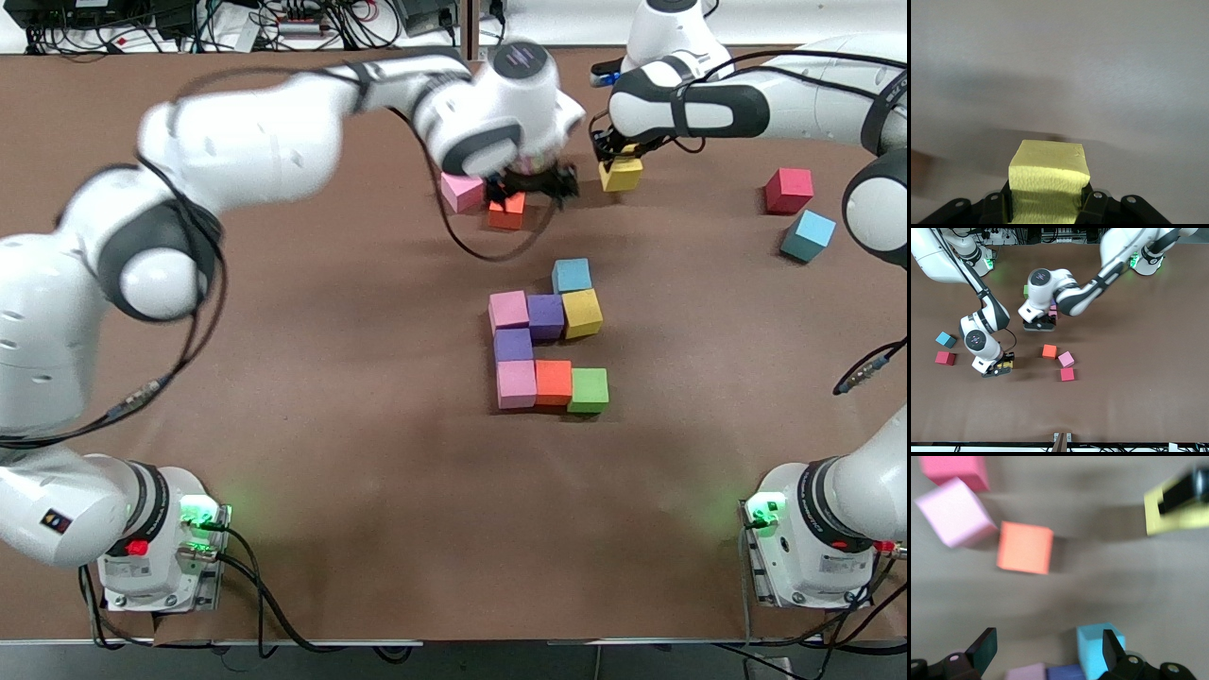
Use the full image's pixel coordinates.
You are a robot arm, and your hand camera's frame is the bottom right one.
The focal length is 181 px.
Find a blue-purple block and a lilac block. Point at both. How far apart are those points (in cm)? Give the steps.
Blue-purple block: at (1067, 672), depth ≈ 29.8 cm
Lilac block: at (1026, 672), depth ≈ 29.9 cm
Offset across the image ≈ 6.8 cm
Depth offset = 29.9 − 29.8 = 0.1 cm
Total distance = √(offset across the image² + depth offset²) = √(6.8² + 0.1²) = 6.8 cm
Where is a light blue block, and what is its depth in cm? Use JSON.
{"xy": [1097, 647], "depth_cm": 26.2}
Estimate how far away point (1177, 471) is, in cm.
31.9
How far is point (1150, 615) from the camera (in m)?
0.332
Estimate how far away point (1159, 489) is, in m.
0.267
